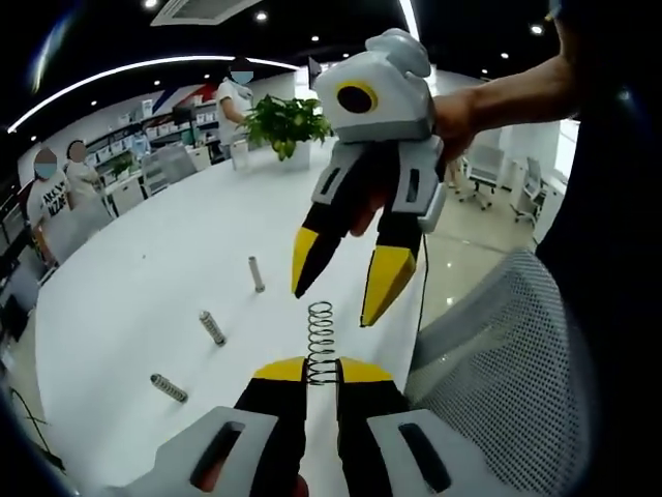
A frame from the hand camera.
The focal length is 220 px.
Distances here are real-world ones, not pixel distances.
(1) Estimate the distance that separates the spot at pixel 223,343 and the spot at pixel 490,226.
Solution: 2862 millimetres
(2) Estimate the true distance between the spot at pixel 339,179 and the spot at pixel 217,370.
Solution: 244 millimetres
(3) The spot at pixel 339,179 or the spot at pixel 223,343: which one is farther away from the camera?
Solution: The spot at pixel 223,343
(4) Which is farther out, the spot at pixel 336,259 or the spot at pixel 490,226?
Solution: The spot at pixel 490,226
(5) Looking at this photo, what's the depth of the spot at pixel 169,368?
Solution: 206 millimetres
